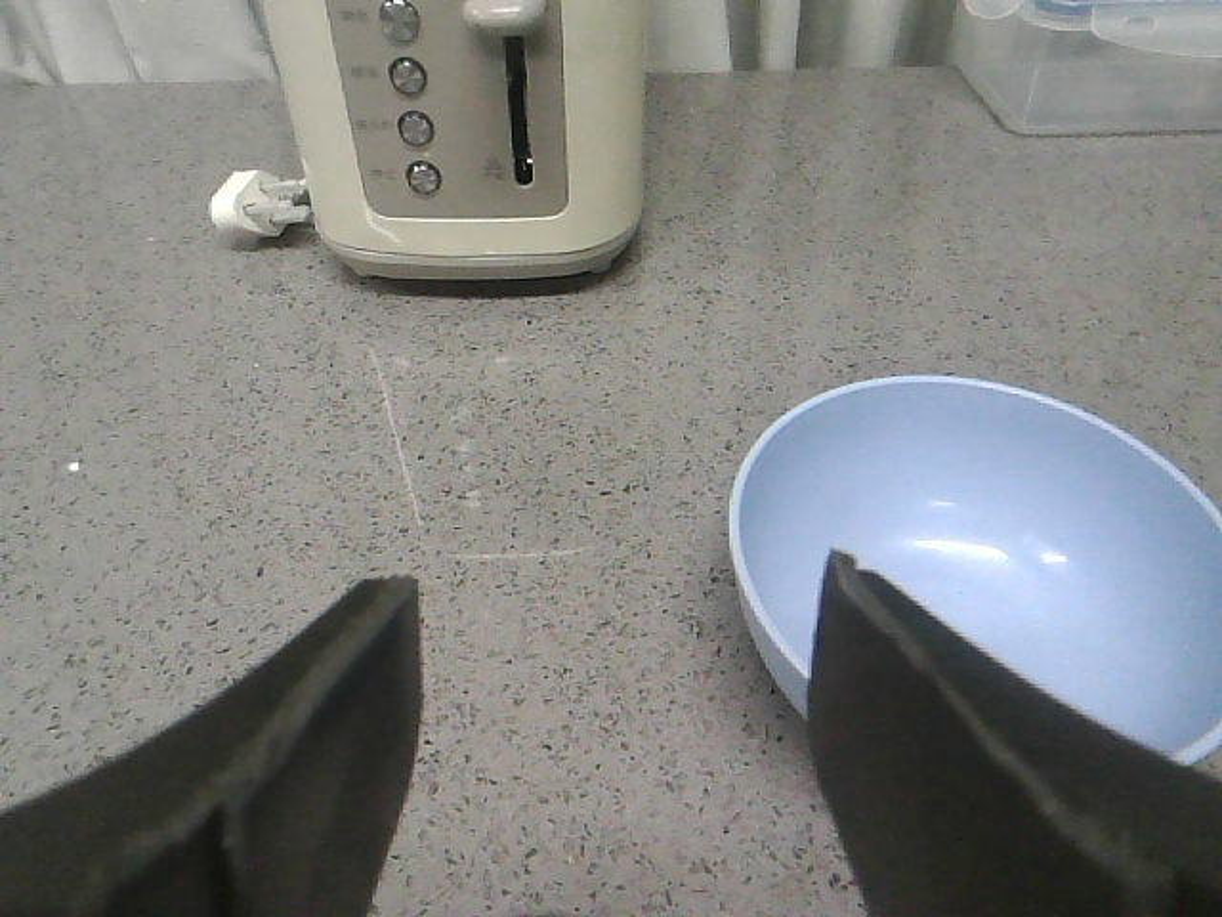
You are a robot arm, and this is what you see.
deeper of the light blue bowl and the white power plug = the white power plug
